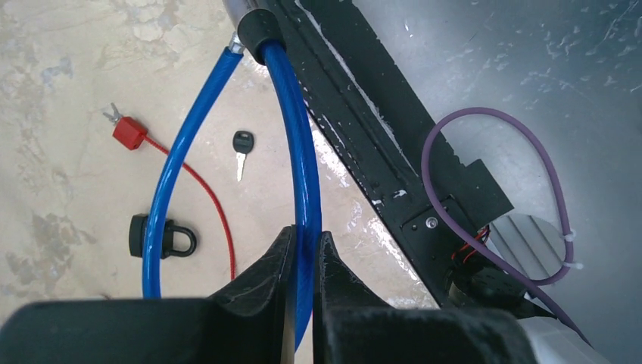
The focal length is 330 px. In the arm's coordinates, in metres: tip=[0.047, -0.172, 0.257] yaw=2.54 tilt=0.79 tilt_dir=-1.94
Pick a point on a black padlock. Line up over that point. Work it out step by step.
Black padlock: pixel (170, 253)
Spot straight below the gripper: (364, 189)
Error right in the picture ~ -0.255 m
Error up in the picture ~ -0.090 m
Picture right, in the arm's axes = (cos(yaw), sin(yaw)) = (cos(2.54), sin(2.54)) = (-0.824, 0.566)
Picture up, in the arm's axes = (-sin(yaw), cos(yaw)) = (-0.566, -0.824)
Move = error right * picture right + error up * picture up = -0.255 * (-0.824, 0.566) + (-0.090) * (-0.566, -0.824) = (0.261, -0.070) m
Goal = tip + move = (0.047, -0.172) + (0.261, -0.070) = (0.308, -0.242) m
Length of the move = sqrt(0.261**2 + (-0.070)**2) = 0.270 m
Lined up already (within 0.02 m)? 0.270 >= 0.02, so no
